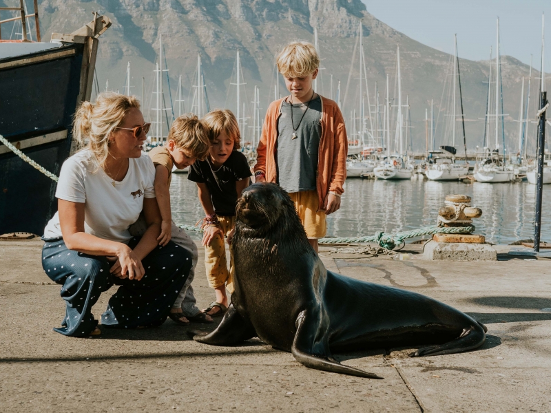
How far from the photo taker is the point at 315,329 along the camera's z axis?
3168 millimetres

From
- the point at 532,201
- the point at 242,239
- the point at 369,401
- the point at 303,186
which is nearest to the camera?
the point at 369,401

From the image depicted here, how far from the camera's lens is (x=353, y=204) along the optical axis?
36882 mm

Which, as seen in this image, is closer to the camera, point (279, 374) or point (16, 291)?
point (279, 374)

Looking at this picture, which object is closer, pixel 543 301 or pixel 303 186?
pixel 303 186

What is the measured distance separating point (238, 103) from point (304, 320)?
59.7 meters

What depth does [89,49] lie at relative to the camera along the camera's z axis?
9.82m

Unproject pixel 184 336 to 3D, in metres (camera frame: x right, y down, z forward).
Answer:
(-0.54, 0.78, 3.69)

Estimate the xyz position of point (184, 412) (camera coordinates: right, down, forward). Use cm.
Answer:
(-36, 81, 244)

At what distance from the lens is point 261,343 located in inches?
142

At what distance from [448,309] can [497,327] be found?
1.99ft

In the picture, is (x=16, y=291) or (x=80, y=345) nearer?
(x=80, y=345)

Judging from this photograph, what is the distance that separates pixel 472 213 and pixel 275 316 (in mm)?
4684

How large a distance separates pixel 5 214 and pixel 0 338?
23.3ft

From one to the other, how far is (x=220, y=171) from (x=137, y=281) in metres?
1.08

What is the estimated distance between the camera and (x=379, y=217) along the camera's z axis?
30.5 metres

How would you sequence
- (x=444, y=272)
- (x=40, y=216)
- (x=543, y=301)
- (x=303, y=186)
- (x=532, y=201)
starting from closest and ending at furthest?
(x=303, y=186) → (x=543, y=301) → (x=444, y=272) → (x=40, y=216) → (x=532, y=201)

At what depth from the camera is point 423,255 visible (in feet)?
24.5

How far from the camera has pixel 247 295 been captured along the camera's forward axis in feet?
10.9

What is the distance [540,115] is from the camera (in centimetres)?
778

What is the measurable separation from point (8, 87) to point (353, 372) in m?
7.87

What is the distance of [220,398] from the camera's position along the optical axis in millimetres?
2603

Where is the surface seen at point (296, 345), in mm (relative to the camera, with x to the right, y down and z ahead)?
(106, 701, 3097)
